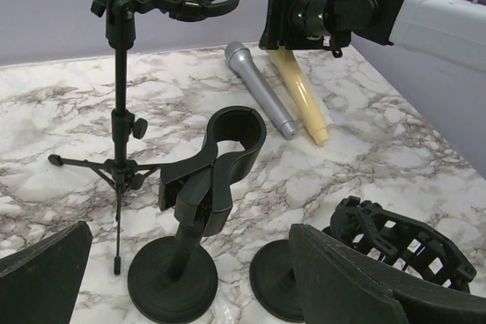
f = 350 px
[request] The gripper must shift which way to line up with the round-base stand located at (271,274), left or right?
[reply] Right
[request] The round-base stand located at (271,274): still ahead of the fingertips after they advance 8 inches in the direction they face?
[reply] No
